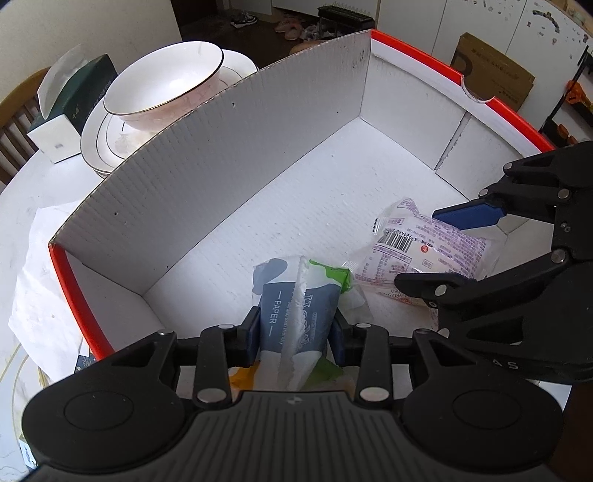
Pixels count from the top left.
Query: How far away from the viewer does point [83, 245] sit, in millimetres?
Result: 125 millimetres from the camera.
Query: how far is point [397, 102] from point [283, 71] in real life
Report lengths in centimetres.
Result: 12.1 centimetres
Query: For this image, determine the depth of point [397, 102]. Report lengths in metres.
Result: It's roughly 0.218 metres from the lens.
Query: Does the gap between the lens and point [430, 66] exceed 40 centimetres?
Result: No.
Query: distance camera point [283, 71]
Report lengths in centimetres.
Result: Its depth is about 15.7 centimetres.
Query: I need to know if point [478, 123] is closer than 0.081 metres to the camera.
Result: No.
